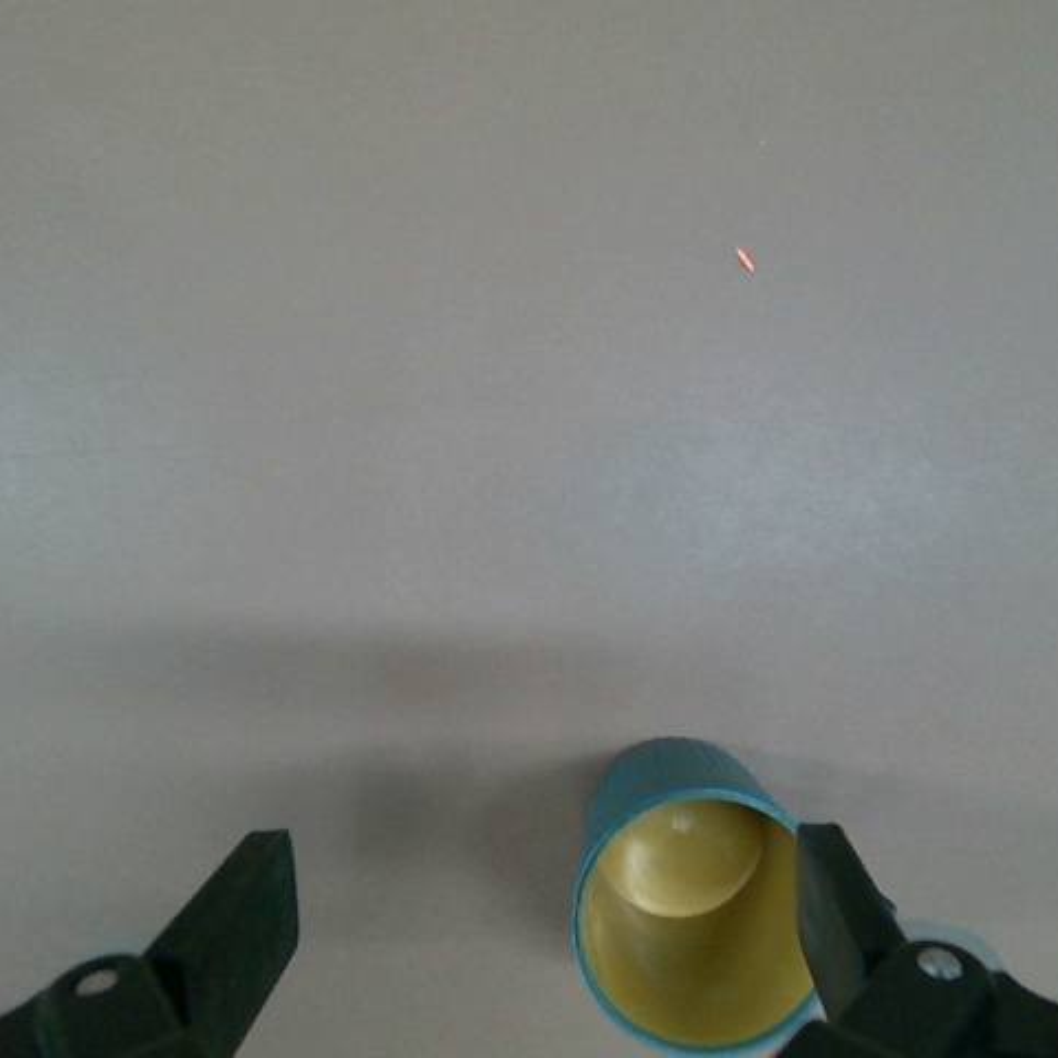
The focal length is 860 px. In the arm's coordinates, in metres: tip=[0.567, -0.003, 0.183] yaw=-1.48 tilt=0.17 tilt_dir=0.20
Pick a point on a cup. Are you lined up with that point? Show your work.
Cup: pixel (688, 882)
Spot straight below the gripper: (581, 704)
Error right in the image ~ 0.043 m
Error up in the image ~ -0.072 m
Image right, in the arm's axes = (cos(yaw), sin(yaw)) = (cos(-1.48), sin(-1.48)) = (0.091, -0.996)
Image up, in the arm's axes = (-sin(yaw), cos(yaw)) = (0.996, 0.091)
Move = error right * image right + error up * image up = 0.043 * (0.091, -0.996) + (-0.072) * (0.996, 0.091) = (-0.068, -0.049) m
Target = tip + move = (0.567, -0.003) + (-0.068, -0.049) = (0.499, -0.052) m
Distance to move = sqrt((-0.068)**2 + (-0.049)**2) = 0.084 m
Lined up (within 0.02 m)? 0.084 >= 0.02, so no
